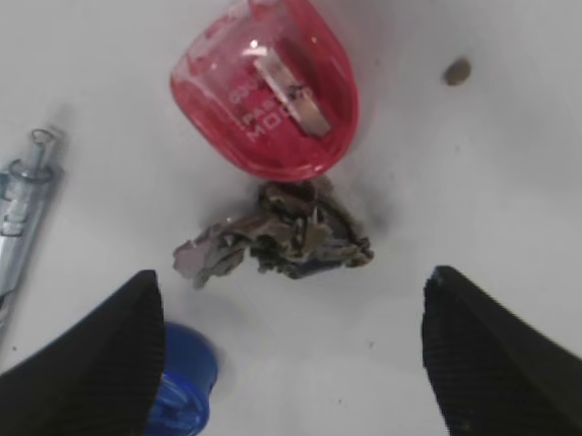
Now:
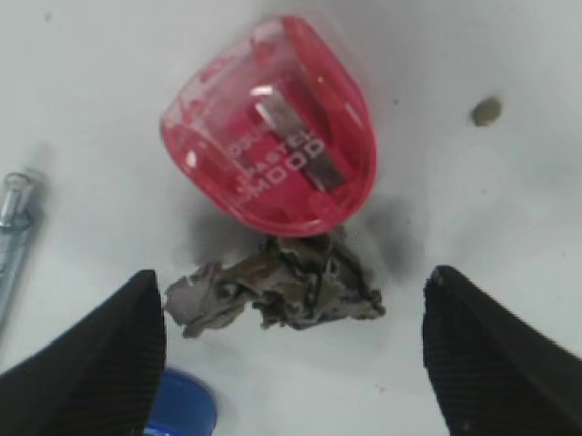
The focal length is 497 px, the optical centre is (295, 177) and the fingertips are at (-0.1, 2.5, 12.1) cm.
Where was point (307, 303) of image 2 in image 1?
[295, 244]
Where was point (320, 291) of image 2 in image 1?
[307, 232]
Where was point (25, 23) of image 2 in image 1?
out of view
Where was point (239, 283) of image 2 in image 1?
[236, 233]
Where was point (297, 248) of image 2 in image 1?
[285, 197]
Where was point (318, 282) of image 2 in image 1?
[305, 224]
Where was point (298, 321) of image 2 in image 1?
[289, 261]
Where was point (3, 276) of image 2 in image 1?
[25, 227]
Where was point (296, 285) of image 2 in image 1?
[284, 228]
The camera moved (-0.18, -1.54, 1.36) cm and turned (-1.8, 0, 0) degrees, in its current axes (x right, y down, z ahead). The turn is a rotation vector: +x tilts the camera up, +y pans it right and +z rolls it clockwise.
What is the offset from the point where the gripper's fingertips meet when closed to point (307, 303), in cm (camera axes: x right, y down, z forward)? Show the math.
Match in image 1: (295, 244)
Lens distortion: small
Without the rotation = (295, 244) rotated by (1.8, 0, 0) degrees = (295, 228)
Disparity in y = 228 - 303 = -75 px
Pixels from centre = 228 - 177 = 51 px
Depth = (focal length · move down - pixels from centre · move ahead) / disparity = (497 · (-1.54) - 51 · 1.36) / (-75) = (-765.38 - 69.36) / (-75) = -834.74 / (-75) = 11.1 cm
Right of the camera = (x - centre x) · depth / focal length = (307 - 295) · 11.1 / 497 = 0.3 cm
Down from the camera = (y - centre y) · depth / focal length = (303 - 177) · 11.1 / 497 = 2.8 cm
Offset = (right, down, depth) - fingertips = (0.3, 2.8, 11.1) - (-0.1, 2.5, 12.1) = (0.4, 0.3, -1.0) cm
Between the fingers? yes
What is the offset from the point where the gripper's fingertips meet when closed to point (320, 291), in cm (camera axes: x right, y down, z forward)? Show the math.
Match in image 1: (307, 232)
Lens distortion: small
Without the rotation = (307, 232) rotated by (1.8, 0, 0) degrees = (307, 216)
Disparity in y = 216 - 291 = -75 px
Pixels from centre = 216 - 177 = 39 px
Depth = (focal length · move down - pixels from centre · move ahead) / disparity = (497 · (-1.54) - 39 · 1.36) / (-75) = (-765.38 - 53.04) / (-75) = -818.42 / (-75) = 10.9 cm
Right of the camera = (x - centre x) · depth / focal length = (320 - 295) · 10.9 / 497 = 0.5 cm
Down from the camera = (y - centre y) · depth / focal length = (291 - 177) · 10.9 / 497 = 2.5 cm
Offset = (right, down, depth) - fingertips = (0.5, 2.5, 10.9) - (-0.1, 2.5, 12.1) = (0.6, 0.0, -1.2) cm
Between the fingers? yes
